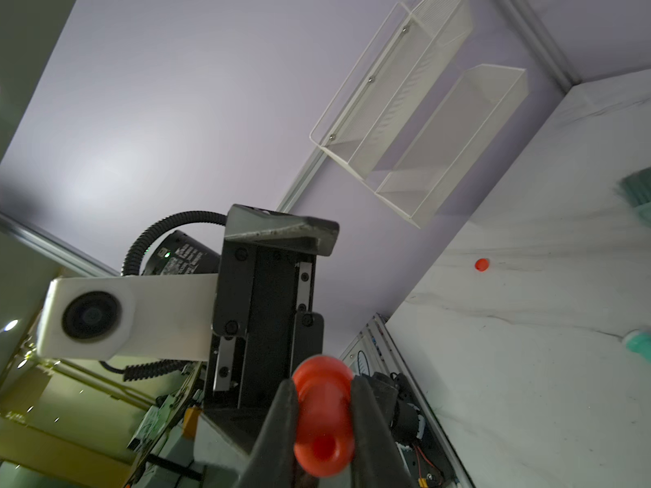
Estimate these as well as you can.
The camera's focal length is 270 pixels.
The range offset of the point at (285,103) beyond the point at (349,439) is 53.0 centimeters.
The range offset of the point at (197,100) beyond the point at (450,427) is 11.4 centimeters.
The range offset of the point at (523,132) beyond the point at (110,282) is 55.6 centimeters.
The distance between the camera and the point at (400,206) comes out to 61.1 centimeters.
